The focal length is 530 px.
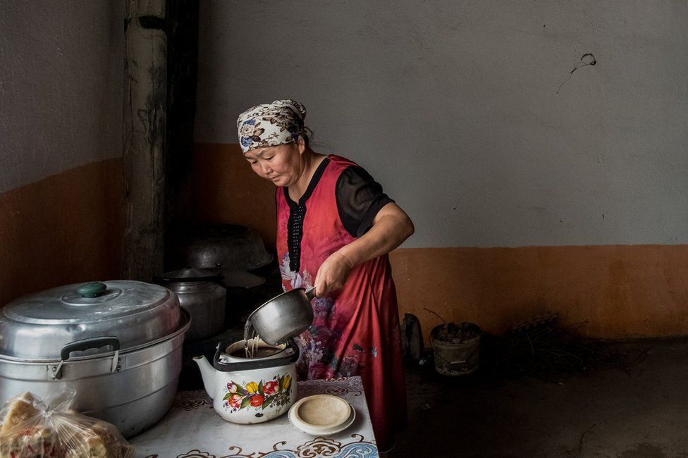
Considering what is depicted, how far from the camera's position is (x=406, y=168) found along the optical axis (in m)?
3.80

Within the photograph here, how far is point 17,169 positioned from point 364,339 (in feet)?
3.75

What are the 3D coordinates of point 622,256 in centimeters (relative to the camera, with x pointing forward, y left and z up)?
(407, -215, -21)

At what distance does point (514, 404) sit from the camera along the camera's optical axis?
3260 millimetres

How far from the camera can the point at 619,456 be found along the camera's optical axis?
273 cm

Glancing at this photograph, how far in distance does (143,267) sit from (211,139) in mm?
1466

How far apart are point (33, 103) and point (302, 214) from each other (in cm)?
86

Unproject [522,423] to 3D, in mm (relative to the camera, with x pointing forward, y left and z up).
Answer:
(3047, -1030, -1120)

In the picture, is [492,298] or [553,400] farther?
[492,298]

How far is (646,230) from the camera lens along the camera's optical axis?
408 centimetres

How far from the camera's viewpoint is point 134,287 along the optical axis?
1.20 meters

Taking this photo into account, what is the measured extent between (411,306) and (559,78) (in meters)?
1.98

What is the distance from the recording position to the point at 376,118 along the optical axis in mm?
3705

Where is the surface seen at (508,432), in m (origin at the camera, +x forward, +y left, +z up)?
(2.96, -0.92, -1.14)

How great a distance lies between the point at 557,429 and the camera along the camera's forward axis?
9.74 feet

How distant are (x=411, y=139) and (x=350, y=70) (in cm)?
64

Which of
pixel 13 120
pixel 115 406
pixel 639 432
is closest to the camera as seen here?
pixel 115 406

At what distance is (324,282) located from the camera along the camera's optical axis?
1445 mm

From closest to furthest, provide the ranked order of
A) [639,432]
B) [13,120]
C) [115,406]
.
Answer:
1. [115,406]
2. [13,120]
3. [639,432]

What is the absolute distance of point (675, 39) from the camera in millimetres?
3873

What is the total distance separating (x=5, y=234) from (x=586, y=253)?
3.83m

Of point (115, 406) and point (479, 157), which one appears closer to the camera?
point (115, 406)

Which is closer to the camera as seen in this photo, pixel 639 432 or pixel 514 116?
pixel 639 432
